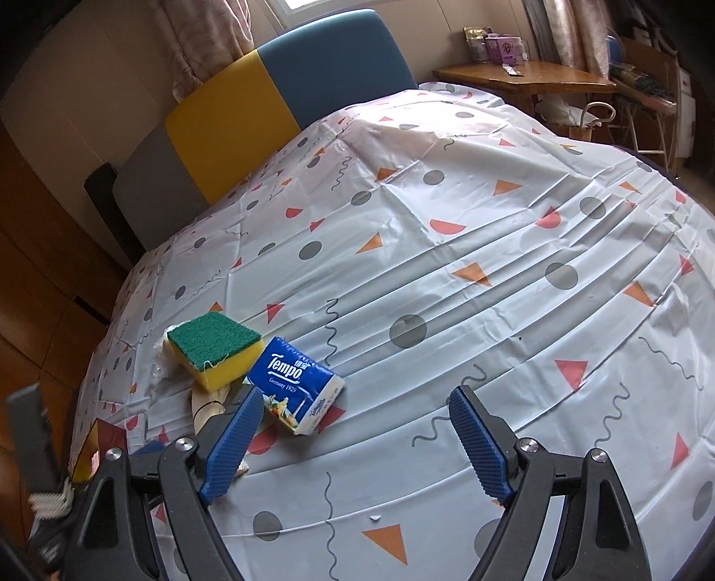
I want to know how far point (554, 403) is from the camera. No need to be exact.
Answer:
14 centimeters.
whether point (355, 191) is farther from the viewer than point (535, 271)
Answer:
Yes.
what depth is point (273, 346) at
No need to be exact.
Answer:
23 centimeters.
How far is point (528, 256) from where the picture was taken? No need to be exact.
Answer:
20 centimeters.
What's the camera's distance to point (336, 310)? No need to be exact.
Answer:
25 centimeters.
